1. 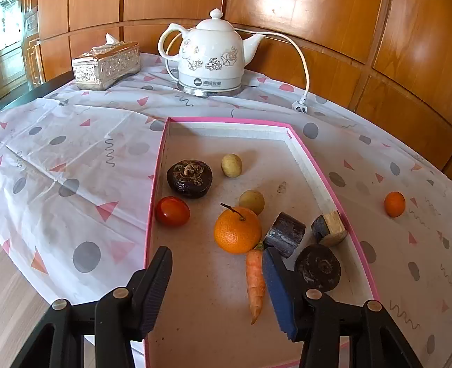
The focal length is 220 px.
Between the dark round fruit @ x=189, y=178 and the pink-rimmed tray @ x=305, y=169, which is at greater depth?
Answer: The pink-rimmed tray.
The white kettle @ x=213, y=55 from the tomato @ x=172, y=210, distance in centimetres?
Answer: ~33.8 cm.
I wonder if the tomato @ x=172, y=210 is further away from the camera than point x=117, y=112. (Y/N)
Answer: N.
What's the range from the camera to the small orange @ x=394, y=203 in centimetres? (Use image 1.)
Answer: ~24.9 cm.
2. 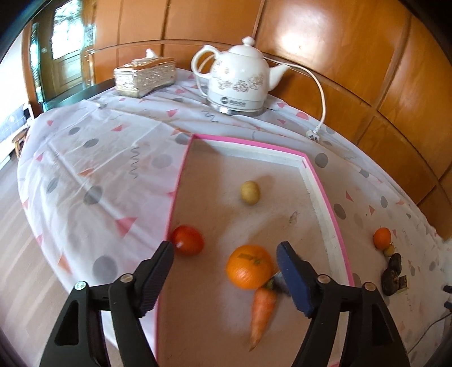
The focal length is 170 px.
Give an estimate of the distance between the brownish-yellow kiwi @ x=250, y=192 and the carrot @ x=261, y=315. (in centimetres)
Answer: ~12.9 cm.
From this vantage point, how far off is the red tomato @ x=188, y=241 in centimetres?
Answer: ~14.3 cm.
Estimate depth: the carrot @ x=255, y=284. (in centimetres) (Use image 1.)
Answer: ~15.2 cm.
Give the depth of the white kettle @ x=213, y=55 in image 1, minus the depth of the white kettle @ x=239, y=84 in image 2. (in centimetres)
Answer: 5.9 cm.
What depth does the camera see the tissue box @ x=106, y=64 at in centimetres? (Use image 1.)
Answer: ~40.6 cm.
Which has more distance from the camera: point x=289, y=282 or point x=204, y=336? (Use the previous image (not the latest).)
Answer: Point x=204, y=336.
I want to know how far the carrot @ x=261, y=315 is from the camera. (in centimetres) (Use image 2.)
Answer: ~11.8 cm.
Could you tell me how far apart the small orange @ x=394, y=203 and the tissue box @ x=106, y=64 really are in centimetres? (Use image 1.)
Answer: ~64.7 cm.
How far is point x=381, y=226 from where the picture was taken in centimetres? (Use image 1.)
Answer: ~24.1 cm.
